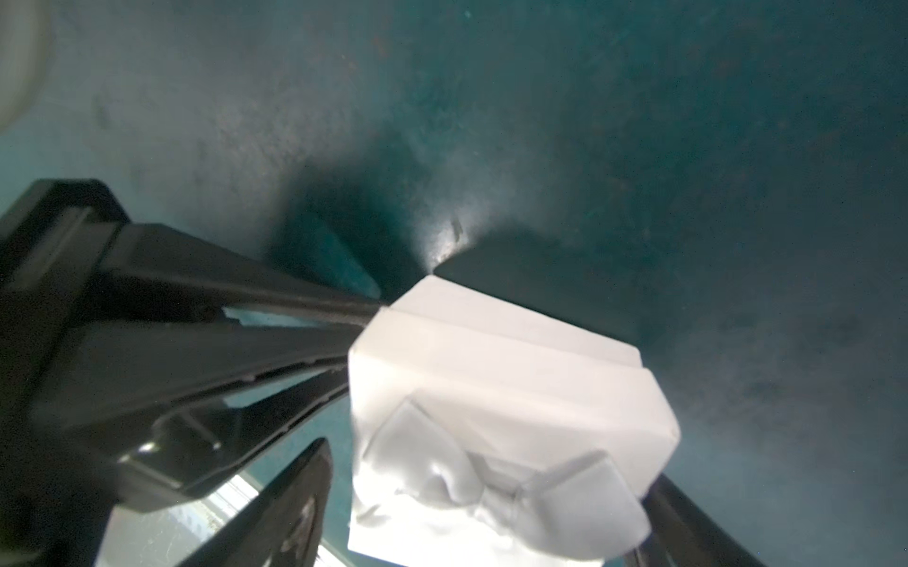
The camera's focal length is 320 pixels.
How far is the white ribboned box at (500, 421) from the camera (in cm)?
7.4
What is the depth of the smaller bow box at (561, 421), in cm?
7.4
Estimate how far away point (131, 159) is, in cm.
15.5
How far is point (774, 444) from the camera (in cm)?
9.6
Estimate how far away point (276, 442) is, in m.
0.10
